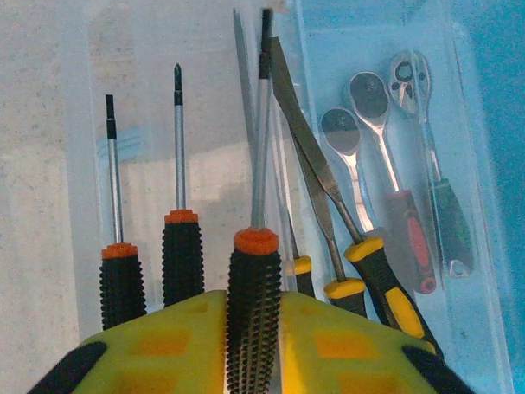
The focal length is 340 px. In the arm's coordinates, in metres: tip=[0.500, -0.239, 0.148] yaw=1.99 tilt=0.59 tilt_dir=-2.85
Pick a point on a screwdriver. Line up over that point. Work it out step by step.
Screwdriver: pixel (182, 255)
Spot straight below the gripper: (252, 309)
Gap right in the picture: about -0.021 m
Gap up in the picture: about 0.015 m
Picture right, in the arm's axes = (cos(yaw), sin(yaw)) = (cos(1.99), sin(1.99)) = (-0.407, 0.913)
Picture up, in the arm's axes = (-sin(yaw), cos(yaw)) = (-0.913, -0.407)
Move = gap right * picture right + gap up * picture up = -0.021 * (-0.407, 0.913) + 0.015 * (-0.913, -0.407) = (-0.005, -0.025) m
New position = tip + move = (0.500, -0.239) + (-0.005, -0.025) = (0.495, -0.264) m
Distance to move = sqrt((-0.005)^2 + (-0.025)^2) = 0.025 m
Lined up before the move (within 0.02 m)? 0.025 >= 0.02, so no
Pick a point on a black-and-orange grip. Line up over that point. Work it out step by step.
Black-and-orange grip: pixel (397, 311)
Spot straight below the gripper: (252, 309)
Gap right in the picture: about 0.064 m
Gap up in the picture: about -0.012 m
Picture right, in the arm's axes = (cos(yaw), sin(yaw)) = (cos(1.99), sin(1.99)) = (-0.407, 0.913)
Picture up, in the arm's axes = (-sin(yaw), cos(yaw)) = (-0.913, -0.407)
Move = gap right * picture right + gap up * picture up = 0.064 * (-0.407, 0.913) + (-0.012) * (-0.913, -0.407) = (-0.015, 0.063) m
New position = tip + move = (0.500, -0.239) + (-0.015, 0.063) = (0.485, -0.176) m
Distance to move = sqrt((-0.015)^2 + 0.063^2) = 0.065 m
Lined up before the move (within 0.02 m)? 0.065 >= 0.02, so no
